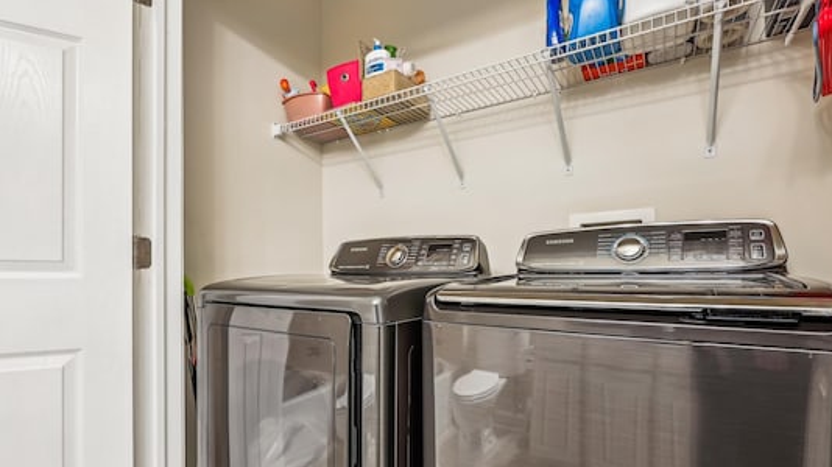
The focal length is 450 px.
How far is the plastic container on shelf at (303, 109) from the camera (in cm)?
188.5
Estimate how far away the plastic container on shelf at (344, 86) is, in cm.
177.3
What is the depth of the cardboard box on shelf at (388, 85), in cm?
166.0
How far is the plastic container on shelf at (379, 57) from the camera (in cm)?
168.8
